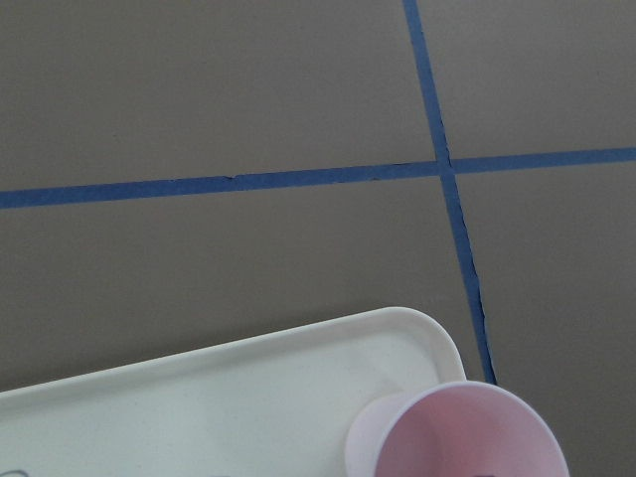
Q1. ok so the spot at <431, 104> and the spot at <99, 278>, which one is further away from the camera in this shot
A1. the spot at <431, 104>

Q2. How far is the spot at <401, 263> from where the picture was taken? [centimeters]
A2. approximately 27.1 centimeters

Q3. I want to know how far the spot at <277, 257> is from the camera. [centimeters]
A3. approximately 26.0 centimeters

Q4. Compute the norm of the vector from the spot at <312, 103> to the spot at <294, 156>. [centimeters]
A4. approximately 3.8 centimeters

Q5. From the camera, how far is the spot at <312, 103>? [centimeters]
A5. approximately 28.9 centimeters

